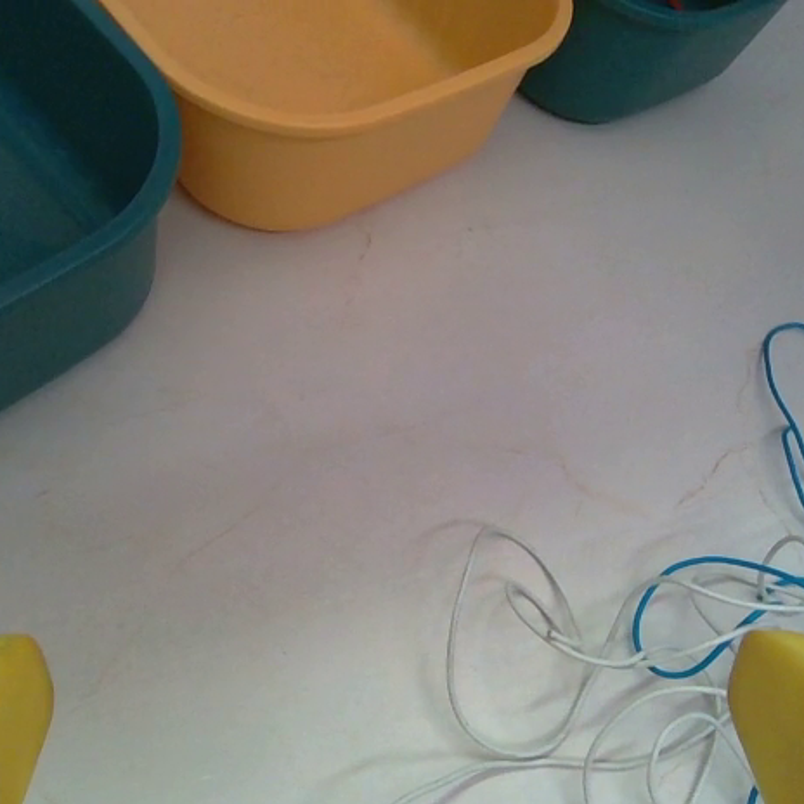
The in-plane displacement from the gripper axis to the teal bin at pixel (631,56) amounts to 10.0 centimetres to the right and 8.4 centimetres up.
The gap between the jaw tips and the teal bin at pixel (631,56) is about 27.4 centimetres.
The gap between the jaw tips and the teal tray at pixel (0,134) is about 23.9 centimetres.
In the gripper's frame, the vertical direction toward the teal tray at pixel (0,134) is up.
